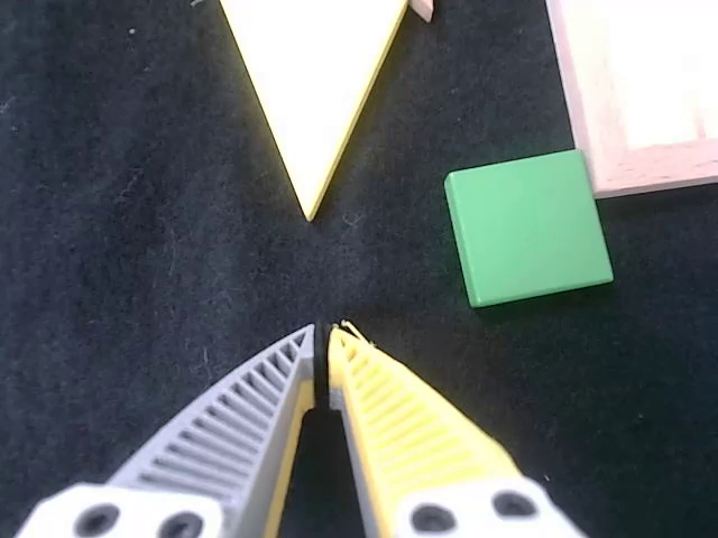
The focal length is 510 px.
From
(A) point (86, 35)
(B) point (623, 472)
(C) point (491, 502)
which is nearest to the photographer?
(C) point (491, 502)

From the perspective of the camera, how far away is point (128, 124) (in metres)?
0.142

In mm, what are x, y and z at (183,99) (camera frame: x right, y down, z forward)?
(-45, -45, 142)

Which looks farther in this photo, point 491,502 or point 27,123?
point 27,123

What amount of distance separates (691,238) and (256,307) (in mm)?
114

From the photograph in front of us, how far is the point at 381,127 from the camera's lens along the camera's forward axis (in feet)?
0.457

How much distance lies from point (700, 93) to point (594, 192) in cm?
4.1

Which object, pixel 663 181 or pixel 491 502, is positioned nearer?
pixel 491 502

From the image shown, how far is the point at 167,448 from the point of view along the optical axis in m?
0.087

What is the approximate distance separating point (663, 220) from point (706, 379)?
0.041 metres

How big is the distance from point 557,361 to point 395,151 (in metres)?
0.068

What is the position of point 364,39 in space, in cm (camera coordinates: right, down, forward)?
(0.5, -6.0, 13.8)

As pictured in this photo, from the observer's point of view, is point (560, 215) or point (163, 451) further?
point (560, 215)

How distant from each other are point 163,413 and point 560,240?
0.357ft

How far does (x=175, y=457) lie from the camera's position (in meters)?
0.084

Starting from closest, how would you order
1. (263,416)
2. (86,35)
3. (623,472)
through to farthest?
(263,416) < (623,472) < (86,35)

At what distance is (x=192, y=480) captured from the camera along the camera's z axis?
3.11 inches

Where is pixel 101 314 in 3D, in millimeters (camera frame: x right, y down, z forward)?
(-65, 14, 136)

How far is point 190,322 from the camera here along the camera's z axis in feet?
0.441

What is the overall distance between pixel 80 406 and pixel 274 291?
0.190 feet

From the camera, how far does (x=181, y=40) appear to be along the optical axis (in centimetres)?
14.5

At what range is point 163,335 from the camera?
0.441ft

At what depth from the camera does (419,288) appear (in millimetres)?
133
